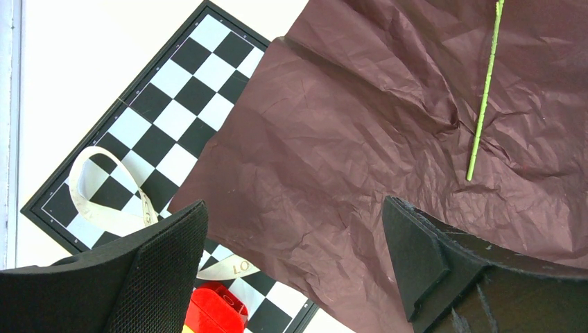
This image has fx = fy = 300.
what is distance of pixel (x=185, y=63) to the camera
I need it in cm. Tell me briefly.
Roughly 34.6 centimeters.
please estimate depth for pixel (x=296, y=58)
I need it in cm. Tell me briefly.
Looks like 33.5 centimeters.
Of pixel (x=68, y=300) and pixel (x=462, y=152), is the latter farther from the camera? Write 1 for yes and 0 for no.
1
Pixel (x=185, y=63) and pixel (x=462, y=152): distance (cm)? Answer in a sentence.
The distance is about 34.0 centimeters.
Can you measure pixel (x=421, y=14) to pixel (x=68, y=300) (cm)? Tell me briefly.
Roughly 42.7 centimeters.
